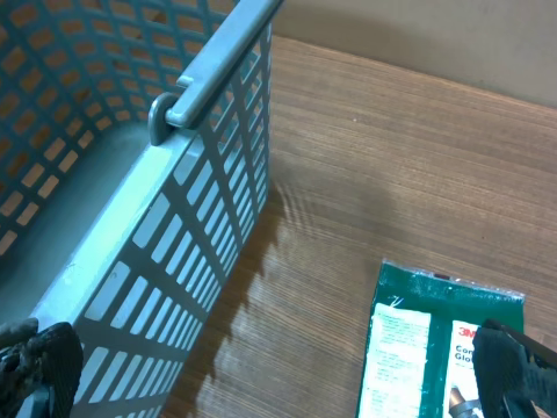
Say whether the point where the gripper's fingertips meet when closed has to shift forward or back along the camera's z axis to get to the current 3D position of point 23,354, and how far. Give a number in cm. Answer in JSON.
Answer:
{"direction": "back", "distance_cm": 2.2}

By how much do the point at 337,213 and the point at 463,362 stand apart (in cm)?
19.2

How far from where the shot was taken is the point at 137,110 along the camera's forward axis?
448 mm

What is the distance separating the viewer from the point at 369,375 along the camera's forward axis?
0.340 meters

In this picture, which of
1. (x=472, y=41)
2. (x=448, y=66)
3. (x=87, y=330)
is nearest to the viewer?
(x=87, y=330)

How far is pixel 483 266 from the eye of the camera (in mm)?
385

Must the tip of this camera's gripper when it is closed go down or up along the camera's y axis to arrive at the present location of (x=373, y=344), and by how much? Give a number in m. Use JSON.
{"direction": "down", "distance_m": 0.093}

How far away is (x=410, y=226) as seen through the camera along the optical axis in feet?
1.360

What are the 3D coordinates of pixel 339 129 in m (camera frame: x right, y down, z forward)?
(0.079, -0.102, 0.487)

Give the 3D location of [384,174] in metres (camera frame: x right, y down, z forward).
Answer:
(0.126, -0.041, 0.449)

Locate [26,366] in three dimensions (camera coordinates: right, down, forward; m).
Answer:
(-0.050, 0.031, 0.074)

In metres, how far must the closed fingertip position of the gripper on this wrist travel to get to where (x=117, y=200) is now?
0.087

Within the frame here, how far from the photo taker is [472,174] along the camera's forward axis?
43.6cm

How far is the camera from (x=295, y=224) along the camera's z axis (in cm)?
43.0

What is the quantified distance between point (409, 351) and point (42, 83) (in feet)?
1.439

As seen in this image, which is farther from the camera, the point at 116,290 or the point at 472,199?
the point at 472,199

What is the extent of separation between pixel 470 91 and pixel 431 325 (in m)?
0.318

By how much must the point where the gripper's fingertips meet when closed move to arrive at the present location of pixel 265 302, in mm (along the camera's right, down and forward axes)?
(-13, 63, 297)

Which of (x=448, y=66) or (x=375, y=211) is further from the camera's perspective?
(x=448, y=66)

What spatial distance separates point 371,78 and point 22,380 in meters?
0.530

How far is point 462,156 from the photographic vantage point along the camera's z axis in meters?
0.449

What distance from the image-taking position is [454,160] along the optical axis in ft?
1.466

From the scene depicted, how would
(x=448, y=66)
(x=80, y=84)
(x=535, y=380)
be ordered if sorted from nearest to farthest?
(x=535, y=380) → (x=80, y=84) → (x=448, y=66)

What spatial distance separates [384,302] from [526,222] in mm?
182

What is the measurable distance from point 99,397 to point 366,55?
1.710ft

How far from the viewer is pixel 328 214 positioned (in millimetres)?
432

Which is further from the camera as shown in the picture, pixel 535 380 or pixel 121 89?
pixel 121 89
